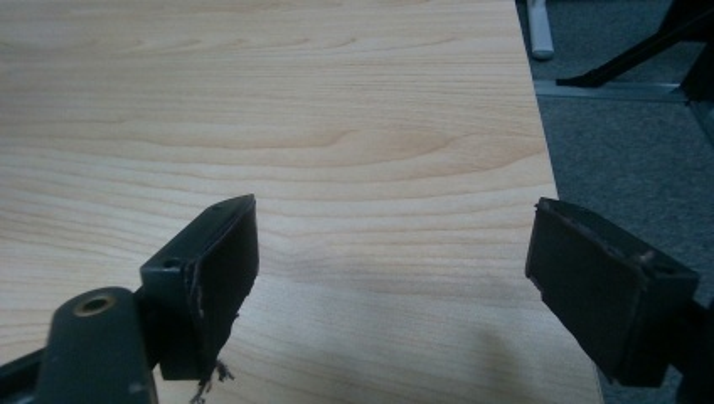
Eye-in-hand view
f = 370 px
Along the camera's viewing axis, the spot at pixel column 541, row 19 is 140.6 centimetres out.
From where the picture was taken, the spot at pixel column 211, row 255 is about 7.2 centimetres away.
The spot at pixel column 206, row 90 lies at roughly 22.4 centimetres from the camera.
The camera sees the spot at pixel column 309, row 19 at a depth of 27.6 centimetres.
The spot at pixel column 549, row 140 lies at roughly 102.5 centimetres from the camera.
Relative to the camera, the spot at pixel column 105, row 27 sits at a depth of 30.3 centimetres.
